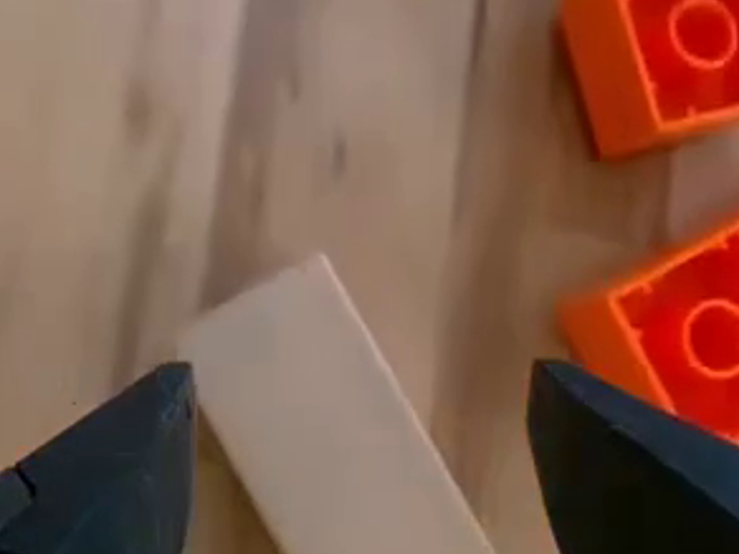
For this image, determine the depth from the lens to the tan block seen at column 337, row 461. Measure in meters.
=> Along the camera's viewing axis, the tan block seen at column 337, row 461 is 0.134 m out.
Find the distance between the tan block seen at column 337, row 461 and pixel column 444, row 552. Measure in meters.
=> A string stretched from the tan block seen at column 337, row 461 to pixel column 444, row 552 would measure 0.023 m.
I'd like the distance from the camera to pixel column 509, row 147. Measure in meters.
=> The camera is separated from pixel column 509, row 147 by 0.161 m.
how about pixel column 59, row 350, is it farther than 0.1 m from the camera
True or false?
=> True.
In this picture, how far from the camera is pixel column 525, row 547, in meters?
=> The image puts pixel column 525, row 547 at a depth of 0.153 m.
